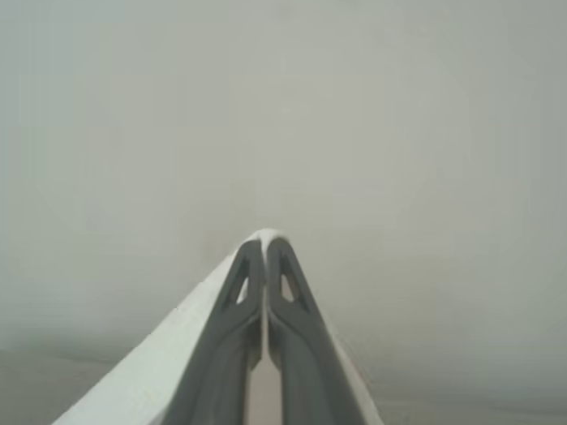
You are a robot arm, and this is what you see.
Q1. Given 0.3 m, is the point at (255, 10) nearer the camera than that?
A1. No.

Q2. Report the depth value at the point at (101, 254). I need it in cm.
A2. 54.3 cm.

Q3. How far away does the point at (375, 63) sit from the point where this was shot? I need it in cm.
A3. 35.1 cm.

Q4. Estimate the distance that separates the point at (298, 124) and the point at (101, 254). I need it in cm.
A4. 33.8 cm.

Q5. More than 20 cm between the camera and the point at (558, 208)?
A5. Yes.

